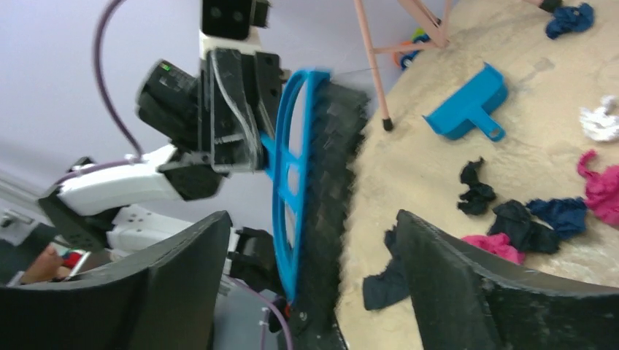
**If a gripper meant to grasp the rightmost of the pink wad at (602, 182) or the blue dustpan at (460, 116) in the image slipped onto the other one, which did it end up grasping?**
the blue dustpan

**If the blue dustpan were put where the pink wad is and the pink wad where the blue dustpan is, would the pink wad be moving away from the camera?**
yes

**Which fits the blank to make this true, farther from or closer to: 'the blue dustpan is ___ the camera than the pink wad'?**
farther from

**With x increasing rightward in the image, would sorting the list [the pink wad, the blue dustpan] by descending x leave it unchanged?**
yes

